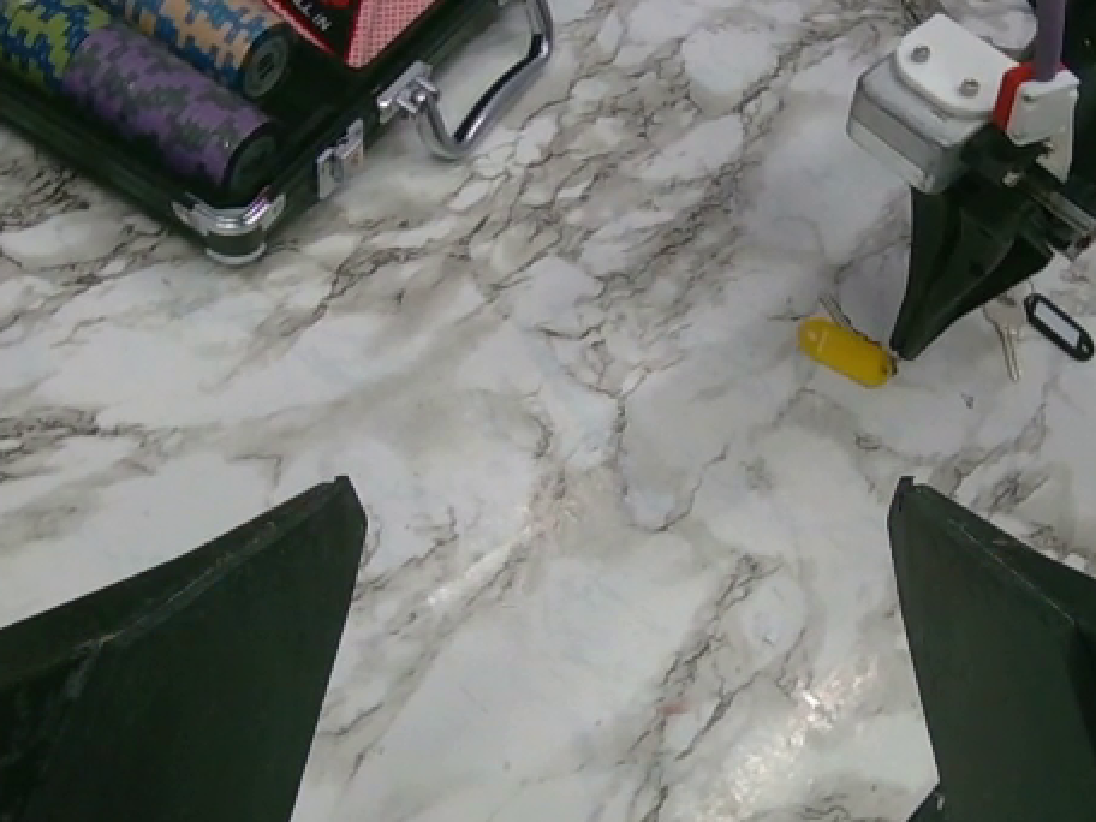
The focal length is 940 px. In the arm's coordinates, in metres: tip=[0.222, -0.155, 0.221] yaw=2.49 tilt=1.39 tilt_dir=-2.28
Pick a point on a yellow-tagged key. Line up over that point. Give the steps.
Yellow-tagged key: at (830, 342)
Where the gripper would land: (446, 726)
Gap right in the picture: about 0.159 m
Gap up in the picture: about 0.181 m
Picture right, in the arm's axes = (cos(yaw), sin(yaw)) = (cos(2.49), sin(2.49)) = (-0.795, 0.606)
Picture up, in the arm's axes = (-sin(yaw), cos(yaw)) = (-0.606, -0.795)
Move = gap right * picture right + gap up * picture up = 0.159 * (-0.795, 0.606) + 0.181 * (-0.606, -0.795) = (-0.236, -0.048) m
Goal = tip + move = (0.222, -0.155) + (-0.236, -0.048) = (-0.014, -0.203) m
Length of the move = sqrt((-0.236)^2 + (-0.048)^2) = 0.241 m
Lined up to begin with (within 0.02 m)? 0.241 >= 0.02, so no
